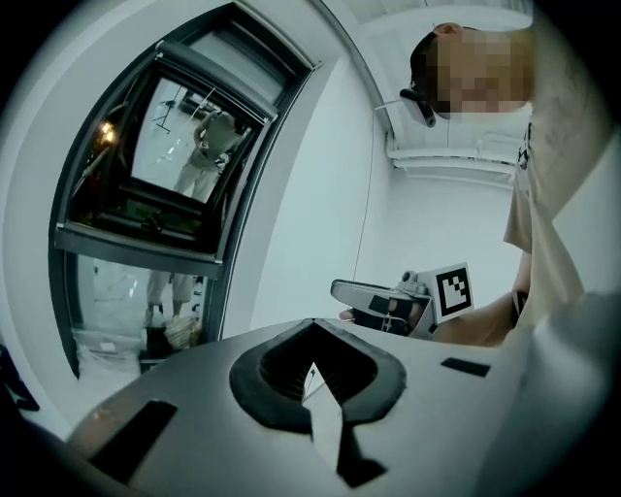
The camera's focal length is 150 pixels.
In terms of distance to the camera, between the spot at pixel <432, 198> and the spot at pixel <346, 184> the larger belongs to the spot at pixel <432, 198>.
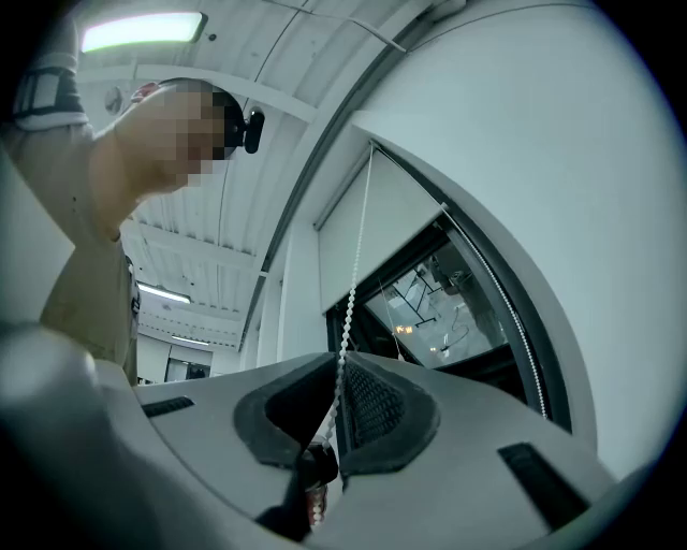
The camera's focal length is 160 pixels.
In terms of distance to the camera, between the spot at pixel <258, 217> and the spot at pixel <227, 319> the larger belongs to the spot at pixel <227, 319>.
